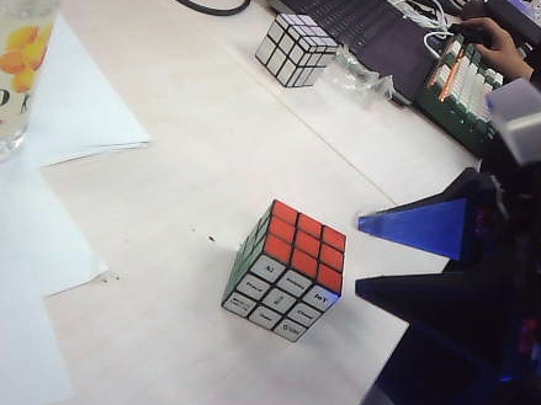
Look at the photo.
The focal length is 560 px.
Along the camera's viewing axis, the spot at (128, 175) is 40.5 centimeters out.
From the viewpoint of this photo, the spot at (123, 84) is 47.7 centimeters away.
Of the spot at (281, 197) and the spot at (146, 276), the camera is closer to the spot at (146, 276).
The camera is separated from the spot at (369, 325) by 42.1 centimeters.
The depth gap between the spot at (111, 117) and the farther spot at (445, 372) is 45.5 centimeters.
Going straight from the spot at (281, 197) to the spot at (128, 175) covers 13.5 centimeters.
